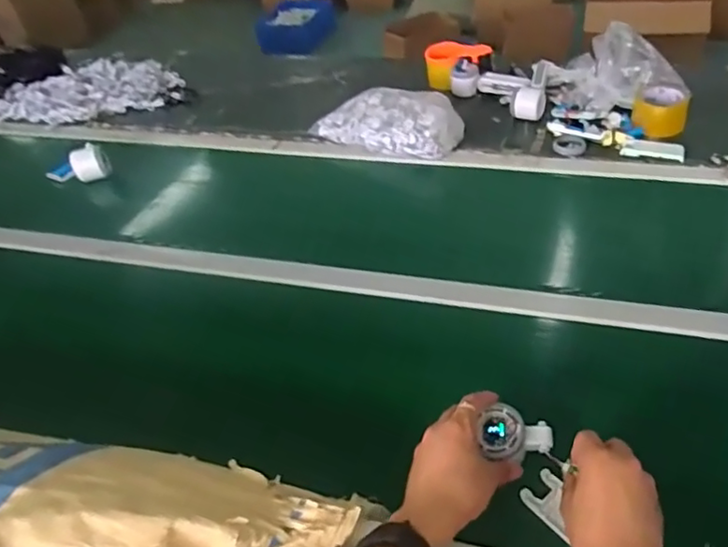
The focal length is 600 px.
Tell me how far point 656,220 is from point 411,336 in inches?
22.69

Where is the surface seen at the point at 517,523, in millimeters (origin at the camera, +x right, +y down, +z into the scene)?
(133, 213, 497)

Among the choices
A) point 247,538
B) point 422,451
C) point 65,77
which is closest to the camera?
point 247,538

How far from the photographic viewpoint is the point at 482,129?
46.95 inches

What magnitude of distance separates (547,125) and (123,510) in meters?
0.968

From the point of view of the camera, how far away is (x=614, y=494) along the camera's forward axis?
43.6 centimetres

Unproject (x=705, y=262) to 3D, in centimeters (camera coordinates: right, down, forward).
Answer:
(58.8, -1.9, 95.1)

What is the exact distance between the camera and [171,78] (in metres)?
1.696

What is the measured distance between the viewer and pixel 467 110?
1.307 metres

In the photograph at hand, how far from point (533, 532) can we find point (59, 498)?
36.0cm

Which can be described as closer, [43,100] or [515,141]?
[515,141]

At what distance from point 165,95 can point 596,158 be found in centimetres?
106.4

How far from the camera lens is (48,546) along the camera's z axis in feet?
1.369

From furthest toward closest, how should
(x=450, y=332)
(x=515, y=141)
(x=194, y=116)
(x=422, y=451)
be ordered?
(x=194, y=116) → (x=515, y=141) → (x=450, y=332) → (x=422, y=451)

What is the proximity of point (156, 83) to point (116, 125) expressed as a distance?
0.586ft

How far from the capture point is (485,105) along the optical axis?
1.273 m

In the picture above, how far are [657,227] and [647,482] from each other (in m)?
0.624

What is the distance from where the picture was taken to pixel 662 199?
3.086ft

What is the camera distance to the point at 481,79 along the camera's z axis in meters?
1.273

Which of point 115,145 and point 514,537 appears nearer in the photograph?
point 514,537

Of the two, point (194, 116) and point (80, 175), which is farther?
point (194, 116)

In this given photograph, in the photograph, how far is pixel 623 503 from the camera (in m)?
0.431

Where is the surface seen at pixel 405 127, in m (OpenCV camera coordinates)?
(0.082, -0.266, 1.092)
